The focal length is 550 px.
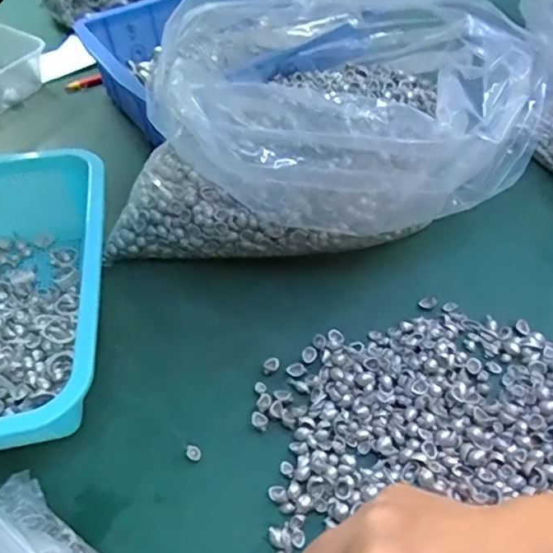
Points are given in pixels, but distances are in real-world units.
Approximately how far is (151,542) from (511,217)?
15.74 inches

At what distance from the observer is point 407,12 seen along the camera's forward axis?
17.50 inches

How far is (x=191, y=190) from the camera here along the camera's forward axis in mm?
465

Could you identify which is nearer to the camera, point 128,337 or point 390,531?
point 390,531

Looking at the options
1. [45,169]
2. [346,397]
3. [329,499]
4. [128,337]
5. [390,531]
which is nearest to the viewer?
[390,531]

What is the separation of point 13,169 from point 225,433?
0.308m

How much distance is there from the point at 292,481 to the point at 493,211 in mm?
314

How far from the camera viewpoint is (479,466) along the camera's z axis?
351 millimetres

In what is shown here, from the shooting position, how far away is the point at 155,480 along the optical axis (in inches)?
14.25

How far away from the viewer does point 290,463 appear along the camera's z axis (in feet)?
1.190

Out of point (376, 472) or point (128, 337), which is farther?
point (128, 337)

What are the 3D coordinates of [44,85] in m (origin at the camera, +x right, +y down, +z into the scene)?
(-0.290, -0.239, 0.699)

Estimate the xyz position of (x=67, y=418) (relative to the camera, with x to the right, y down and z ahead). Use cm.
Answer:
(-14.3, 9.7, 38.3)

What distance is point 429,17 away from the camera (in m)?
0.437

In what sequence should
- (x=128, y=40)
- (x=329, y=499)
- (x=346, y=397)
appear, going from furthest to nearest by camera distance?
(x=128, y=40) → (x=346, y=397) → (x=329, y=499)

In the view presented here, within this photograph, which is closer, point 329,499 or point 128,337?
point 329,499

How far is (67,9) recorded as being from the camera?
2.467ft

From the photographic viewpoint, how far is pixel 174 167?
0.482 m

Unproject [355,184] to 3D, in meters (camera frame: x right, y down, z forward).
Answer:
(0.061, -0.071, 0.426)

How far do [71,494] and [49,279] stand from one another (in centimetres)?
19.0

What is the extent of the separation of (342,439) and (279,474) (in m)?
0.047

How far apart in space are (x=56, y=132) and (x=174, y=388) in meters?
0.370

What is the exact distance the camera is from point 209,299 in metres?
0.464
